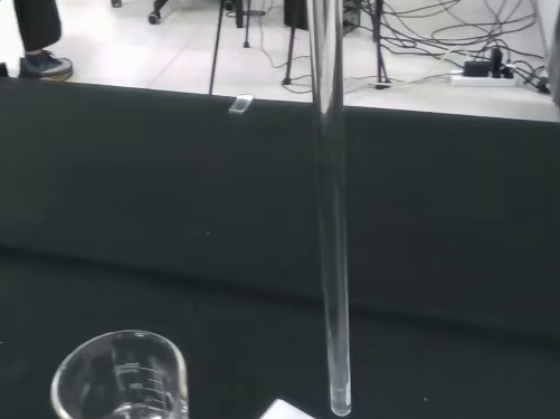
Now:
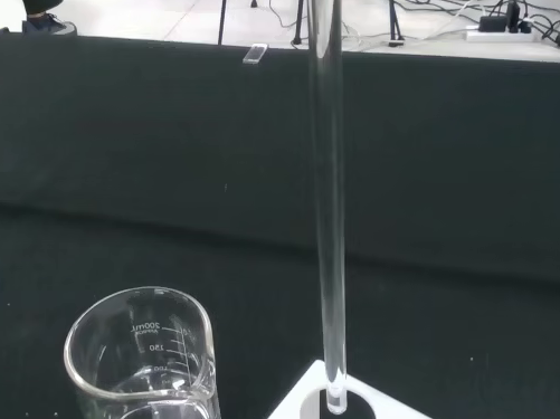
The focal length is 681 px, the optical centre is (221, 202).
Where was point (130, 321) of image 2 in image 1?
[112, 361]
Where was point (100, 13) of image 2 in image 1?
[96, 50]
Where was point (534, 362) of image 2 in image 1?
[483, 404]
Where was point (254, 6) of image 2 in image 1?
[246, 46]
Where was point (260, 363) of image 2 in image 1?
[233, 401]
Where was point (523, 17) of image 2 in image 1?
[506, 63]
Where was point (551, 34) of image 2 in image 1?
[533, 79]
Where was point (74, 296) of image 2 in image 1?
[62, 335]
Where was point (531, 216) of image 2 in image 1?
[488, 266]
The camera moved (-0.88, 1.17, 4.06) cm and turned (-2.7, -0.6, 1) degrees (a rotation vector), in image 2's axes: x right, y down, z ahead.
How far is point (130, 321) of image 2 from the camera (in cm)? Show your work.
Same point in image 1: (112, 361)
Lens distortion: small
Corrected for the turn = (112, 361) rotated by (2.7, 0.6, -1) degrees = (123, 329)
Shift in y = 329 - 321 = 8 px, too small to triangulate
Depth ≈ 34.3 cm
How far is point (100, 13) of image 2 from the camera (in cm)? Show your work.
Same point in image 1: (96, 50)
Lens distortion: small
Corrected for the turn = (96, 50) rotated by (2.7, 0.6, -1) degrees = (99, 18)
Shift in y = 18 - 13 = 5 px, too small to triangulate
Depth ≈ 280.3 cm
